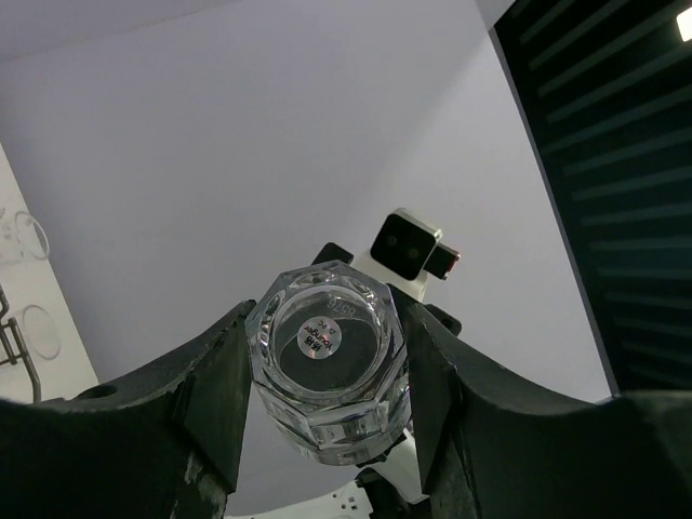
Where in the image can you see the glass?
(330, 378)

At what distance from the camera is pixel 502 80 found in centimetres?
90.4

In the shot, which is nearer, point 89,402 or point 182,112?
point 89,402

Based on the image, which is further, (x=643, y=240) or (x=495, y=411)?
(x=643, y=240)

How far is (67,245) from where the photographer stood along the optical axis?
28.86 inches

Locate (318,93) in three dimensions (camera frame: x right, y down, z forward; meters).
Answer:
(-0.068, -0.332, 0.825)

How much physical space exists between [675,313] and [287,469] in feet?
8.279

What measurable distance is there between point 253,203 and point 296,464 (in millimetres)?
507

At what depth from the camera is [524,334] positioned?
901mm

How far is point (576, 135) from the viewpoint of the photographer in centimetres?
253.1

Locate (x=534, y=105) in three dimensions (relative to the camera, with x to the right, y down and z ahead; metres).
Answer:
(1.204, -1.041, 2.770)

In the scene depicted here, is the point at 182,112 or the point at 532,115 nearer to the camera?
the point at 182,112

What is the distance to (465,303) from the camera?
87.6cm

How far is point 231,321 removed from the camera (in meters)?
0.129

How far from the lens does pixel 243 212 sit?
799mm

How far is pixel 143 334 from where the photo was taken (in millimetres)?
759

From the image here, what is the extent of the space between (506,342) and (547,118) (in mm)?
2306

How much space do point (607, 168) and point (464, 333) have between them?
2093 millimetres
